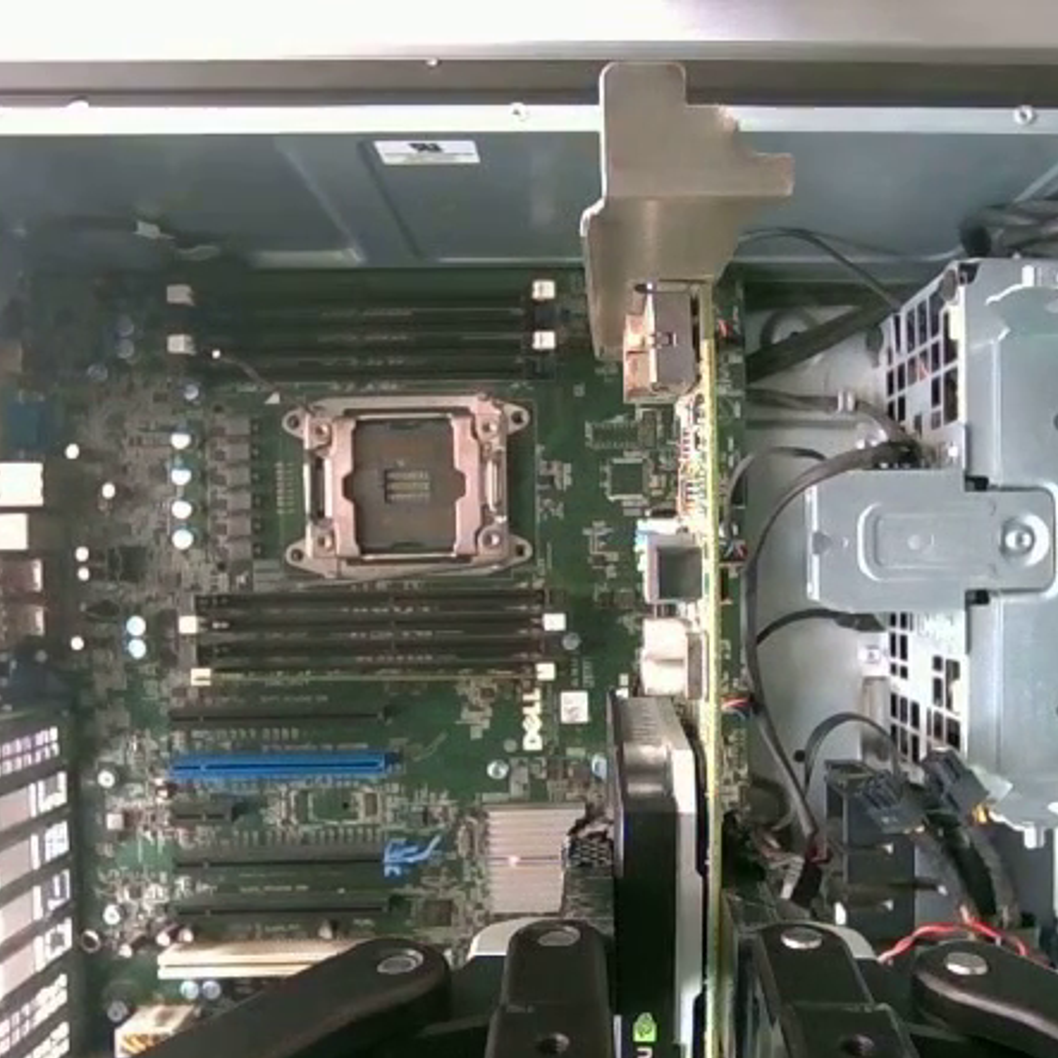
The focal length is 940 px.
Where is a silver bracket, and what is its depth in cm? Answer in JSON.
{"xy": [901, 538], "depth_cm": 32.3}
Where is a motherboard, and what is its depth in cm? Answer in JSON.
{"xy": [380, 536], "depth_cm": 39.3}
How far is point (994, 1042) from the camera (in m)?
0.093
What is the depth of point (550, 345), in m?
0.380
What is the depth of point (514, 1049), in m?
0.082
